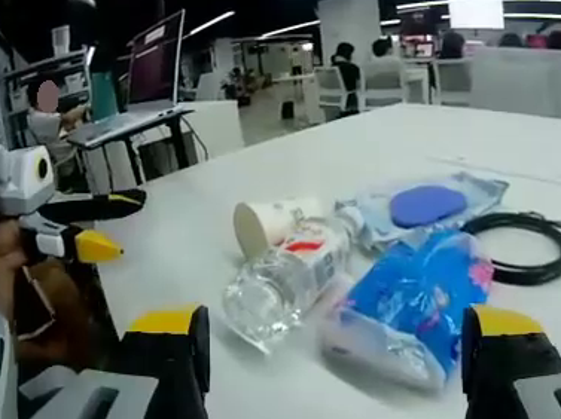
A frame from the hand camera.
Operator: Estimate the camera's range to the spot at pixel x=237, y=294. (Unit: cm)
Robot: Somewhere near 23.3 centimeters.
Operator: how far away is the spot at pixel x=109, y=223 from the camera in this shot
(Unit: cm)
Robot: Estimated at 51.2 centimeters.
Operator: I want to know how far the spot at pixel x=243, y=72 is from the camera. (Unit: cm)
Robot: Roughly 502.6 centimeters.
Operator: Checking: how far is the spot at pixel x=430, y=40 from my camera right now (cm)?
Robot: The spot at pixel x=430, y=40 sits about 310.6 centimeters away.
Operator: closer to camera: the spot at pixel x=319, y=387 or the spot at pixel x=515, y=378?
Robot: Pretty sure it's the spot at pixel x=515, y=378.
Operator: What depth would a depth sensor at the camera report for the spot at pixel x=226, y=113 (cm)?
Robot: About 209.4 centimeters.
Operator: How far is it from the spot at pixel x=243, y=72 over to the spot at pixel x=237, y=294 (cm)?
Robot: Around 539.8 centimeters, point to point.
